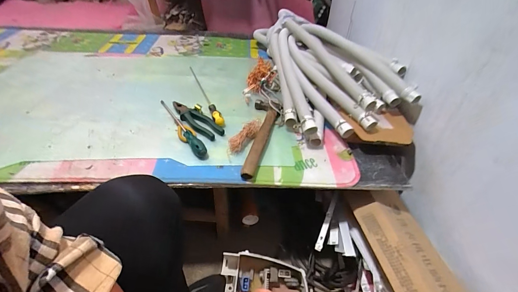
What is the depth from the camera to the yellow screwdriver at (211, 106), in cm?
82.3
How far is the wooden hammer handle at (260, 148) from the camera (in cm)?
67.1
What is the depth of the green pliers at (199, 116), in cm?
71.3
